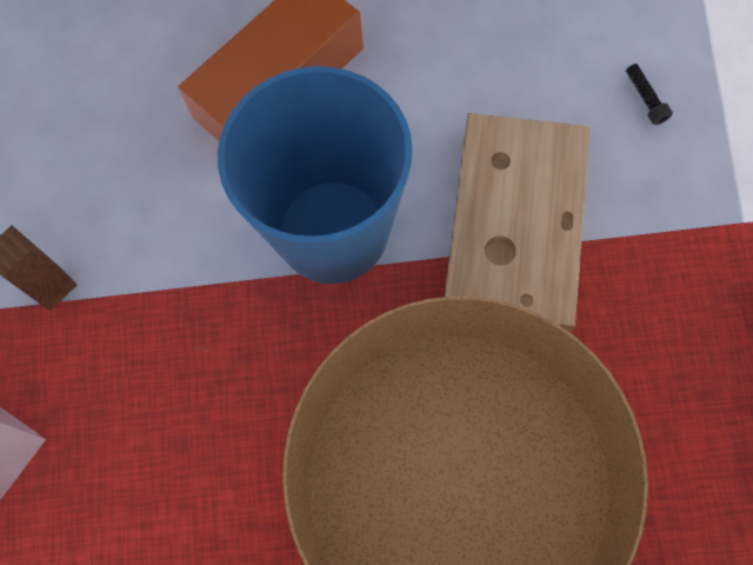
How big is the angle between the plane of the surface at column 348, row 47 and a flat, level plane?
90 degrees
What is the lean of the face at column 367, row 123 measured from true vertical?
8 degrees
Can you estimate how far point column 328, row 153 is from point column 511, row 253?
110 mm
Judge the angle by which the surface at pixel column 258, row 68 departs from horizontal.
0 degrees
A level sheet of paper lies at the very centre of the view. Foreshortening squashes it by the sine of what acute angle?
71 degrees
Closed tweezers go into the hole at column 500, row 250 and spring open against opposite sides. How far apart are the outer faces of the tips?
16 mm
